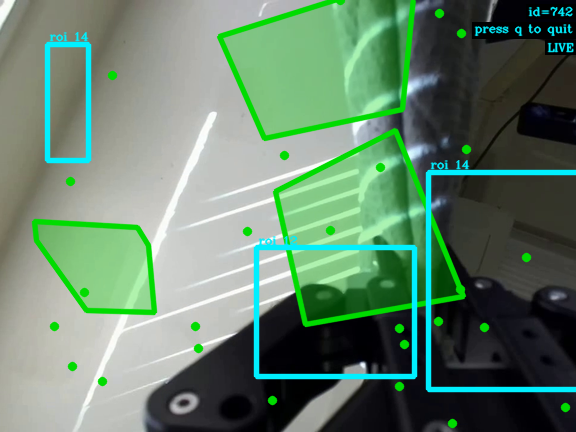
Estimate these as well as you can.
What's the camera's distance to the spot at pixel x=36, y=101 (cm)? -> 36.5
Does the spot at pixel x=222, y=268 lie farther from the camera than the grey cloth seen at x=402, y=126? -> yes
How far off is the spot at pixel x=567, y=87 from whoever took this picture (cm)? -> 143.0
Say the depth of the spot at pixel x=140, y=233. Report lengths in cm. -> 39.1
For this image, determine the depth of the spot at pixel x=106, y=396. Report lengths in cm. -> 37.6
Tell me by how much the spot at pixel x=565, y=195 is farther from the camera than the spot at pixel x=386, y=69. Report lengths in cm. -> 123.1
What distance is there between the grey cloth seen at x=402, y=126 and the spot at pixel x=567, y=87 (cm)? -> 164.0
